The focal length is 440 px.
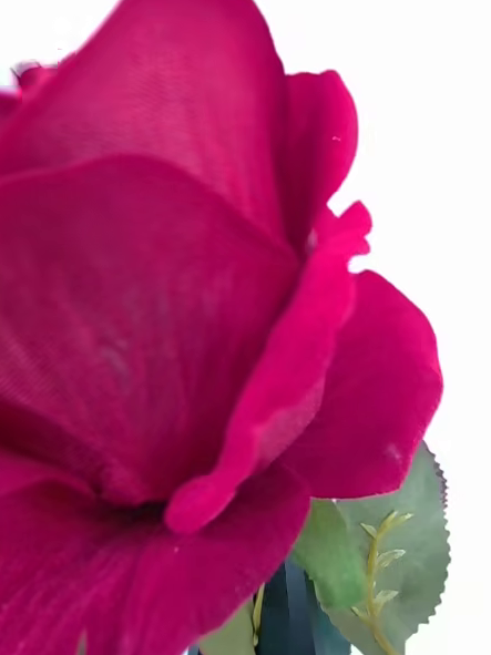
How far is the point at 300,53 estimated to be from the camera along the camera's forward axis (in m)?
0.20

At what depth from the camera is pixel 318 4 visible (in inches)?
7.88

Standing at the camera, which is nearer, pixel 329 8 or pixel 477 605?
pixel 477 605

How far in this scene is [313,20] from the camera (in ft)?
0.66

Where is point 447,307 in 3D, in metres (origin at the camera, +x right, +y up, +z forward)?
(0.081, 0.008, 0.174)

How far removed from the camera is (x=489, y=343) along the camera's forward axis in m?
0.17

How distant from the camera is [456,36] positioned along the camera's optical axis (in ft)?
0.58

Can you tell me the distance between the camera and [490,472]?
0.17 meters

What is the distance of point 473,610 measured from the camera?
16.5cm

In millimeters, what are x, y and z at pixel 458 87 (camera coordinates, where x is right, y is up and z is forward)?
(87, 98, 177)

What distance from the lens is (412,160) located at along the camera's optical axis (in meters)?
0.18

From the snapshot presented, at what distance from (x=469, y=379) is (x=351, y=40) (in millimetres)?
156

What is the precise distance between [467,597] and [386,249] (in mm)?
142

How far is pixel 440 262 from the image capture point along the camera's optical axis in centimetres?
17.6

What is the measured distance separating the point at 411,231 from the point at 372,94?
6.3cm

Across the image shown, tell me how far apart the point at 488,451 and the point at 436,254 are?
80 mm

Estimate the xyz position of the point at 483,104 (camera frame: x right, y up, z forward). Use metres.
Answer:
(0.095, 0.089, 0.173)

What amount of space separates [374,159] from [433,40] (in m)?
0.05

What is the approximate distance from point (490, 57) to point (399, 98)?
0.04 metres
